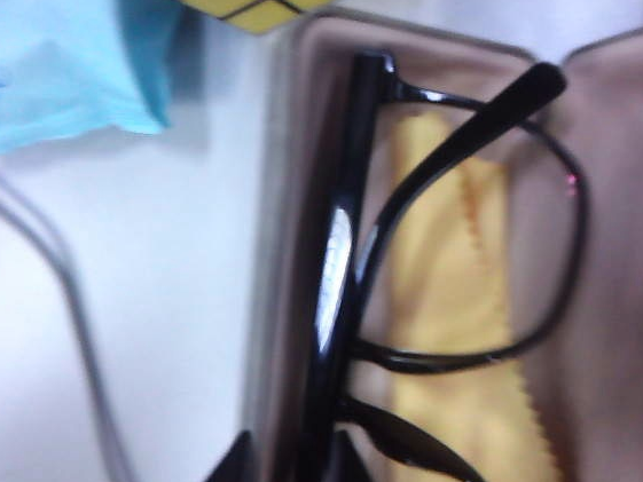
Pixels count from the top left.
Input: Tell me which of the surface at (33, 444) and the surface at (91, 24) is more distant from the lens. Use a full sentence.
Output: Comparing the surface at (33, 444) with the surface at (91, 24), the object at greater depth is the surface at (33, 444).
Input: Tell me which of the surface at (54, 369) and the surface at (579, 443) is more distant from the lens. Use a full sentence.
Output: Comparing the surface at (54, 369) with the surface at (579, 443), the object at greater depth is the surface at (54, 369).
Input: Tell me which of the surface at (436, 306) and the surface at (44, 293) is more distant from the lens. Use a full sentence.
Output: Comparing the surface at (436, 306) with the surface at (44, 293), the object at greater depth is the surface at (44, 293).
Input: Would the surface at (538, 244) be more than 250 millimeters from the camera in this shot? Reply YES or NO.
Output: NO
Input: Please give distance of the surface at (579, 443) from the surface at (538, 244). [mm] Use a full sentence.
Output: Taking depth into account, the surface at (579, 443) and the surface at (538, 244) are 50 millimeters apart.
